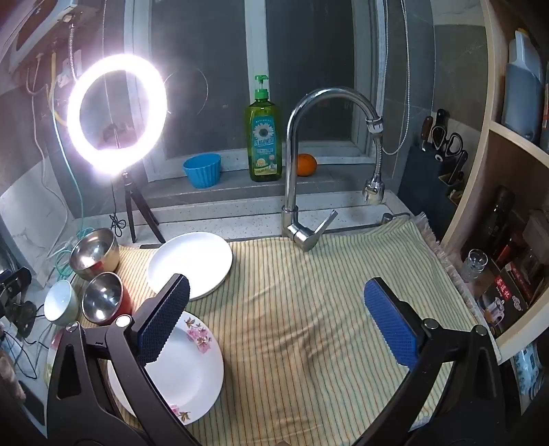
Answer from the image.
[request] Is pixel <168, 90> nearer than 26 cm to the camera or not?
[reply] no
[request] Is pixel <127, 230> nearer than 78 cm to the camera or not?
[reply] yes
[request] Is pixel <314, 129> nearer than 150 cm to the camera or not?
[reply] yes
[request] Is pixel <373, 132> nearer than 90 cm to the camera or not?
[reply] yes
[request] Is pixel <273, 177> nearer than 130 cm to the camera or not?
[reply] yes
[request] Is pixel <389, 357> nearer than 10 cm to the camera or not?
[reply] no
